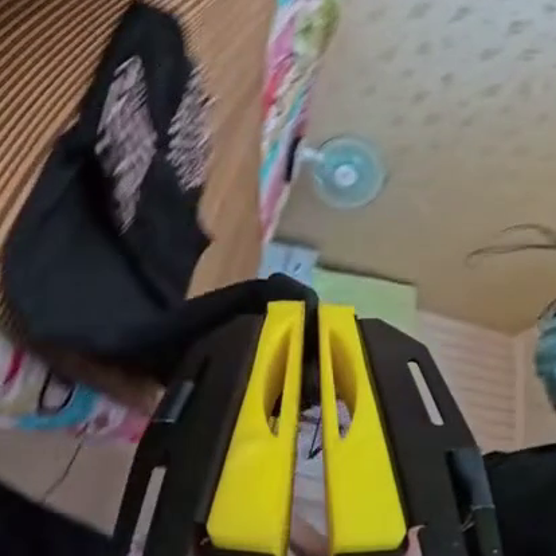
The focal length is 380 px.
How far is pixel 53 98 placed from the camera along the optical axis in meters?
0.196

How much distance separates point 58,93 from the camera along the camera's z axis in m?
0.199

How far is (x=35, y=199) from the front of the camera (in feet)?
0.697

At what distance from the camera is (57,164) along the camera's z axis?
0.732 ft

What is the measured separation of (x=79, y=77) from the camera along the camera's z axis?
0.700 feet

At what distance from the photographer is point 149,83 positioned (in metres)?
0.295
